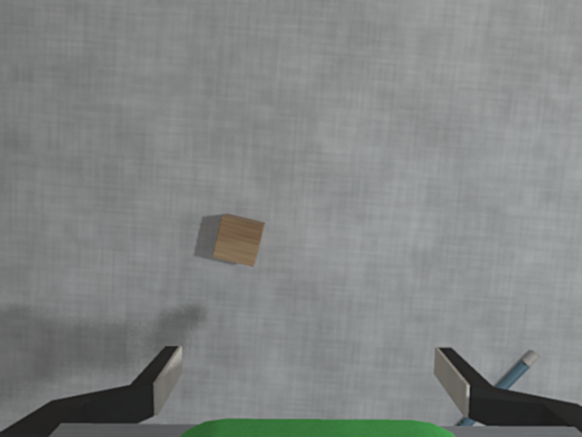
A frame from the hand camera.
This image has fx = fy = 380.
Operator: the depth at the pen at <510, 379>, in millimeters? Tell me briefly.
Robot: Somewhere near 353 mm.
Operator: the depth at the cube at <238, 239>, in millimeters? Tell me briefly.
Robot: Somewhere near 314 mm.
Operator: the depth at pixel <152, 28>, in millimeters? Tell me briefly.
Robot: Somewhere near 333 mm.
